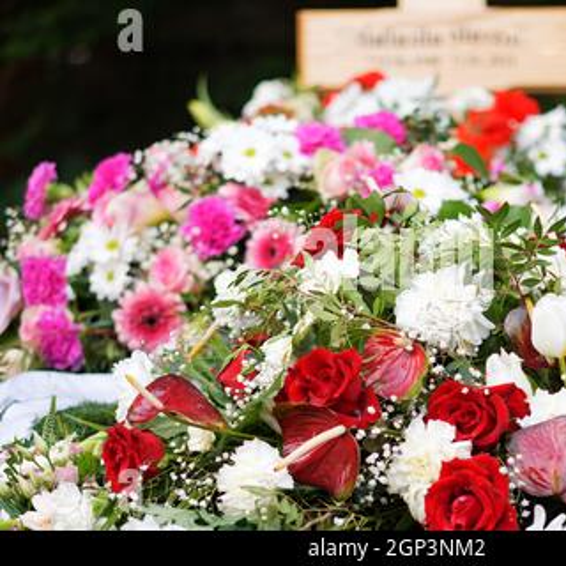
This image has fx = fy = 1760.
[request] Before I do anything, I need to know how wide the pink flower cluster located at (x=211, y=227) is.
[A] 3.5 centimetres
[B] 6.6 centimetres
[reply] [B]
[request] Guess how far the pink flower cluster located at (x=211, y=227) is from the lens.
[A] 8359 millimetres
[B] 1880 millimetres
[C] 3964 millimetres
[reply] [B]
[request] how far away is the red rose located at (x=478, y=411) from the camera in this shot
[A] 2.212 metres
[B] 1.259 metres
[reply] [B]
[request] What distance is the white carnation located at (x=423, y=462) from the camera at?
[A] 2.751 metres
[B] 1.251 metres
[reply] [B]
